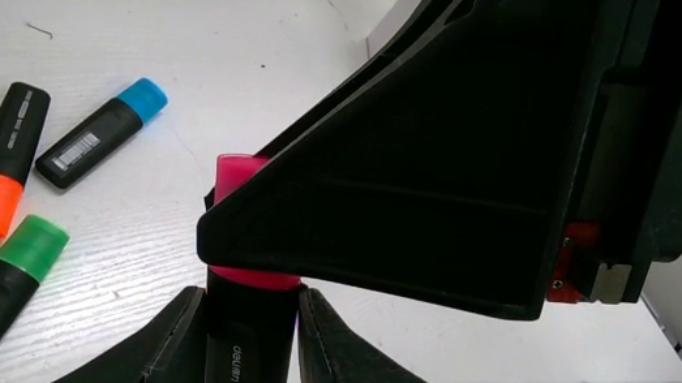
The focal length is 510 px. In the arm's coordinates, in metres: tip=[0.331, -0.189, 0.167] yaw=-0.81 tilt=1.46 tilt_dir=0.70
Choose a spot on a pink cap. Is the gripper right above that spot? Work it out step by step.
Pink cap: pixel (235, 168)
Where the gripper would land: (252, 297)
Error right in the image: about -0.020 m
Error up in the image: about 0.020 m
Image right, in the arm's axes = (cos(yaw), sin(yaw)) = (cos(-0.81), sin(-0.81)) = (0.689, -0.724)
Image up, in the arm's axes = (-sin(yaw), cos(yaw)) = (0.724, 0.689)
Move = error right * image right + error up * image up = -0.020 * (0.689, -0.724) + 0.020 * (0.724, 0.689) = (0.001, 0.028) m
Goal = tip + move = (0.331, -0.189) + (0.001, 0.028) = (0.332, -0.161) m
Distance to move = sqrt(0.001^2 + 0.028^2) = 0.028 m
Lined up (within 0.02 m)? 0.028 >= 0.02, so no
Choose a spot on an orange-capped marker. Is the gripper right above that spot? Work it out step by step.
Orange-capped marker: pixel (0, 170)
Where the gripper would land: (252, 297)
Error right in the image: about -0.086 m
Error up in the image: about 0.114 m
Image right, in the arm's axes = (cos(yaw), sin(yaw)) = (cos(-0.81), sin(-0.81)) = (0.689, -0.724)
Image up, in the arm's axes = (-sin(yaw), cos(yaw)) = (0.724, 0.689)
Move = error right * image right + error up * image up = -0.086 * (0.689, -0.724) + 0.114 * (0.724, 0.689) = (0.023, 0.141) m
Goal = tip + move = (0.331, -0.189) + (0.023, 0.141) = (0.354, -0.048) m
Distance to move = sqrt(0.023^2 + 0.141^2) = 0.143 m
Lined up (within 0.02 m)? 0.143 >= 0.02, so no
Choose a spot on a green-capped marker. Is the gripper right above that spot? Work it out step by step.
Green-capped marker: pixel (5, 283)
Where the gripper would land: (252, 297)
Error right in the image: about -0.068 m
Error up in the image: about 0.051 m
Image right, in the arm's axes = (cos(yaw), sin(yaw)) = (cos(-0.81), sin(-0.81)) = (0.689, -0.724)
Image up, in the arm's axes = (-sin(yaw), cos(yaw)) = (0.724, 0.689)
Move = error right * image right + error up * image up = -0.068 * (0.689, -0.724) + 0.051 * (0.724, 0.689) = (-0.010, 0.084) m
Goal = tip + move = (0.331, -0.189) + (-0.010, 0.084) = (0.321, -0.105) m
Distance to move = sqrt((-0.010)^2 + 0.084^2) = 0.085 m
Lined up (within 0.02 m)? 0.085 >= 0.02, so no
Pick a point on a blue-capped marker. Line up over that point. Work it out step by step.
Blue-capped marker: pixel (104, 130)
Where the gripper would land: (252, 297)
Error right in the image: about -0.038 m
Error up in the image: about 0.165 m
Image right, in the arm's axes = (cos(yaw), sin(yaw)) = (cos(-0.81), sin(-0.81)) = (0.689, -0.724)
Image up, in the arm's axes = (-sin(yaw), cos(yaw)) = (0.724, 0.689)
Move = error right * image right + error up * image up = -0.038 * (0.689, -0.724) + 0.165 * (0.724, 0.689) = (0.093, 0.141) m
Goal = tip + move = (0.331, -0.189) + (0.093, 0.141) = (0.424, -0.048) m
Distance to move = sqrt(0.093^2 + 0.141^2) = 0.169 m
Already lined up (within 0.02 m)? 0.169 >= 0.02, so no
